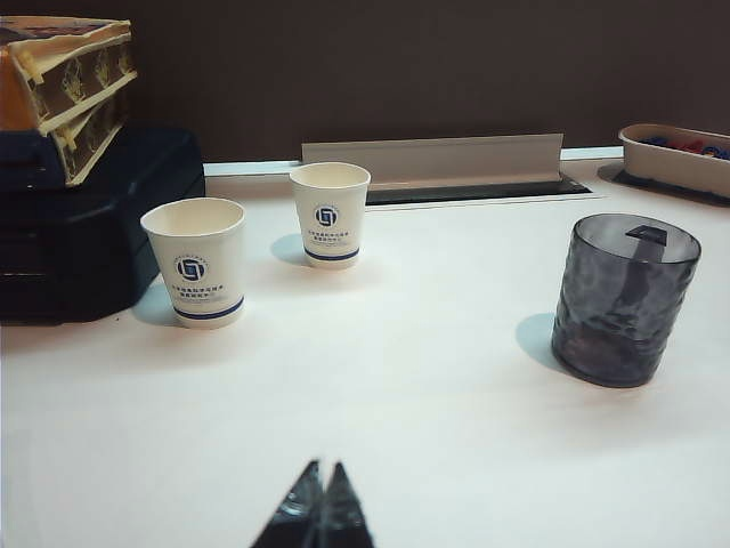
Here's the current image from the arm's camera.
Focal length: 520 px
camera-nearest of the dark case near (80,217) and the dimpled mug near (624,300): the dimpled mug
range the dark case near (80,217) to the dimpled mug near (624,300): 38 cm
